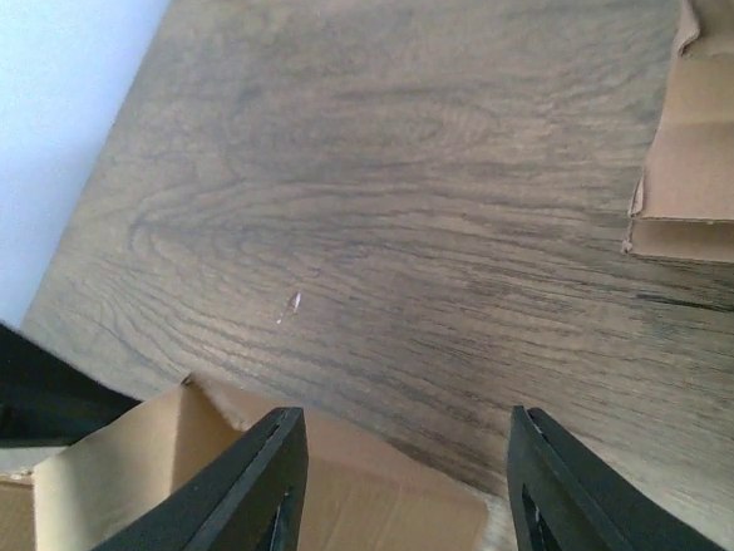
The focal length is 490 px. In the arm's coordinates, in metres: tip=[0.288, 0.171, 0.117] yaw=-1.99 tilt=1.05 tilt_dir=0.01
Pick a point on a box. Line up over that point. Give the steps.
Box: at (374, 505)
Where the gripper would land: (583, 468)
Offset right in the image ≈ -0.041 m
Offset up in the image ≈ -0.012 m
Image right, in the arm's axes = (cos(yaw), sin(yaw)) = (cos(-1.99), sin(-1.99)) = (-0.407, -0.913)
Image up, in the arm's axes = (-sin(yaw), cos(yaw)) = (0.913, -0.407)
Move = offset right × image right + offset up × image up = -0.041 × (-0.407, -0.913) + (-0.012) × (0.913, -0.407) = (0.006, 0.042) m
Target = tip + move = (0.288, 0.171) + (0.006, 0.042) = (0.294, 0.213) m
Distance to move = √(0.006² + 0.042²) = 0.042 m
Already lined up (within 0.02 m)? 0.042 ≥ 0.02, so no
